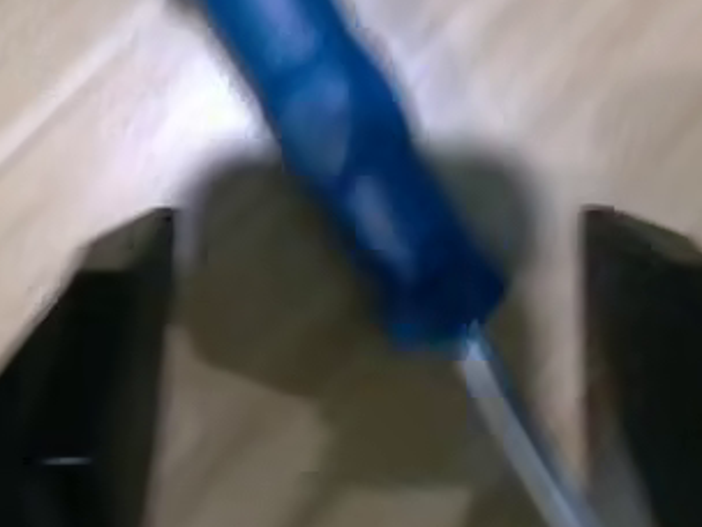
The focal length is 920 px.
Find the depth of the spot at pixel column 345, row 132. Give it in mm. That's 129 millimetres.
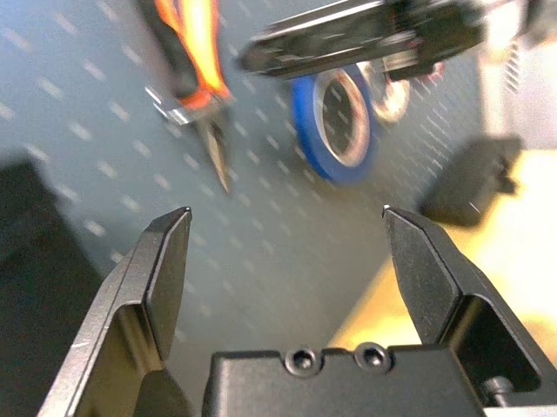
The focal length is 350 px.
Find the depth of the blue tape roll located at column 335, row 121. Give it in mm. That's 339 millimetres.
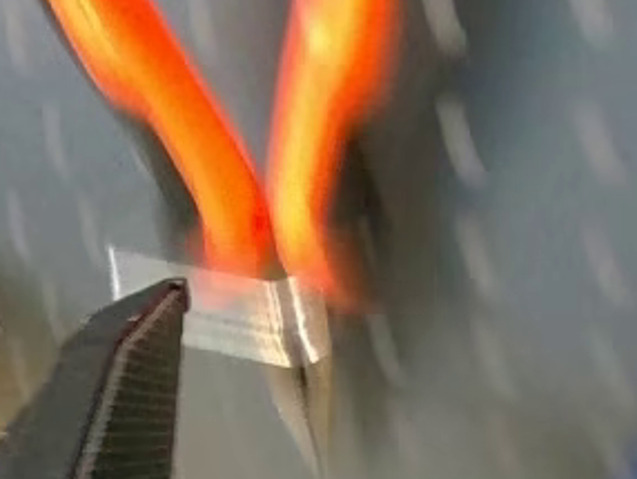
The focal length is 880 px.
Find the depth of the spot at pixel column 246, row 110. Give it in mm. That's 202 millimetres.
